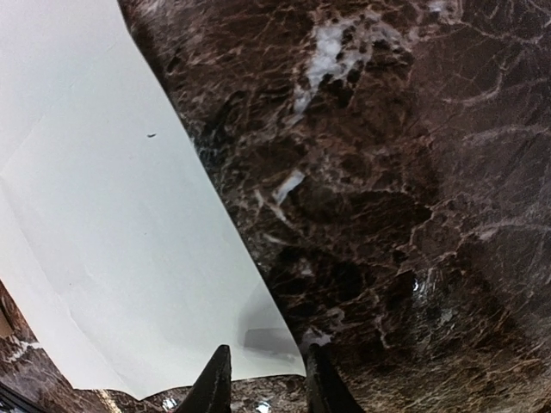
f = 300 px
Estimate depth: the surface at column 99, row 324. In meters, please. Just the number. 0.120
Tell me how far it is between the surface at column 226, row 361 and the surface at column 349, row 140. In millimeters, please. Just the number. 73
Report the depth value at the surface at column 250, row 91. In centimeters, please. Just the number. 7.7
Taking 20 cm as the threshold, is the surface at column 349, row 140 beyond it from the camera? nope
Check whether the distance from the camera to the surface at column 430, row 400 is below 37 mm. nope
